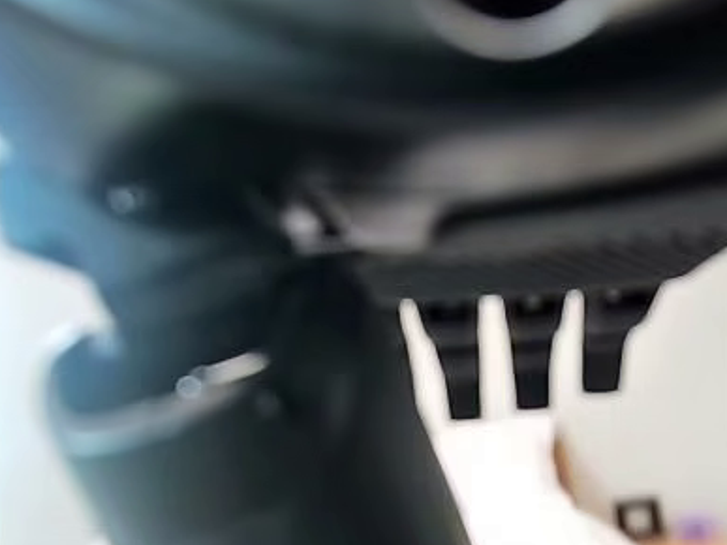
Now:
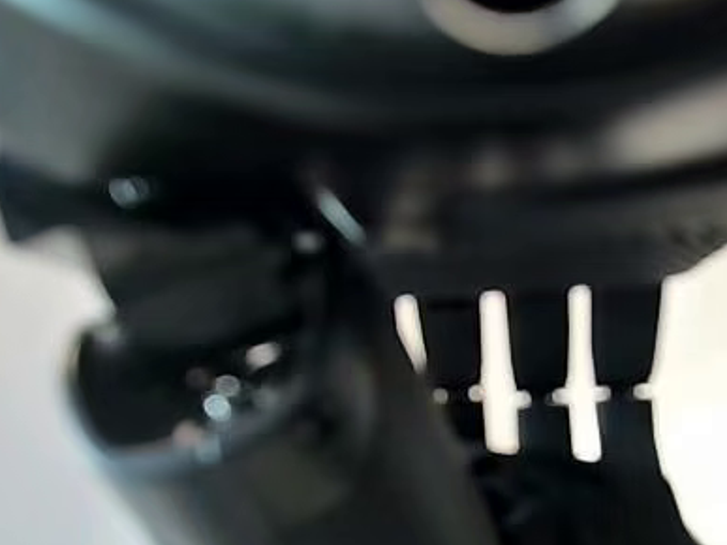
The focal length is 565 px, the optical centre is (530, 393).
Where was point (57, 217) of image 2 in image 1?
on the gripper
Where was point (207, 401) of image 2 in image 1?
on the gripper
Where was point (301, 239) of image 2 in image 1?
on the gripper
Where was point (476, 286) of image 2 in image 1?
on the gripper
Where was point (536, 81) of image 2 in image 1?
on the gripper
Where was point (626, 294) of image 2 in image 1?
on the gripper
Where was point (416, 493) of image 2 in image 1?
on the gripper
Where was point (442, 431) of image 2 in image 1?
on the gripper
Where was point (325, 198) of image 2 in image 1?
on the gripper
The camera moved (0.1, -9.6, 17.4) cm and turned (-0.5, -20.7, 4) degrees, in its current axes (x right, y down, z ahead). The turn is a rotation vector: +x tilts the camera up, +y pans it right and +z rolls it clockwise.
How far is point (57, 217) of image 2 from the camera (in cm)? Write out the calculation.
Same point in image 1: it moves with the camera, so can't triangulate
Estimated depth ≈ 5.2 cm
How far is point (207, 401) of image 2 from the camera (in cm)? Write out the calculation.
Same point in image 1: it moves with the camera, so can't triangulate
Estimated depth ≈ 5.9 cm
